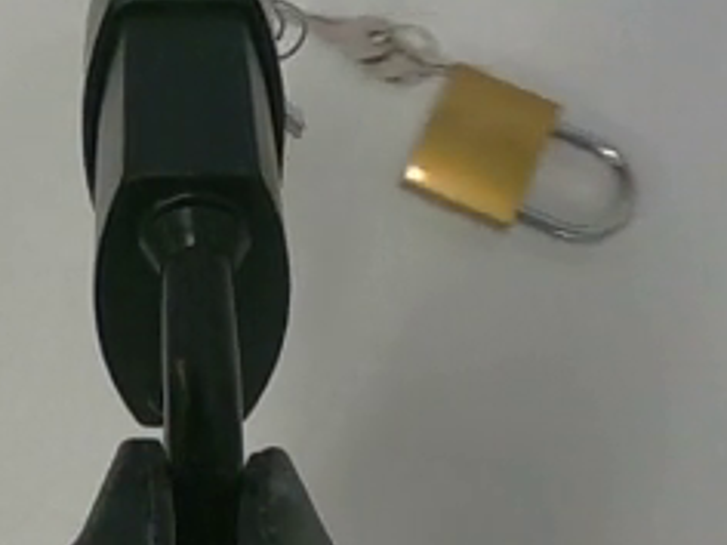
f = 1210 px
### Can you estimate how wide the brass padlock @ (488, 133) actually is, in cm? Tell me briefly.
The brass padlock @ (488, 133) measures 3.6 cm across.

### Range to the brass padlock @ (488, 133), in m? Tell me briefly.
The z-distance from the camera to the brass padlock @ (488, 133) is 0.316 m.

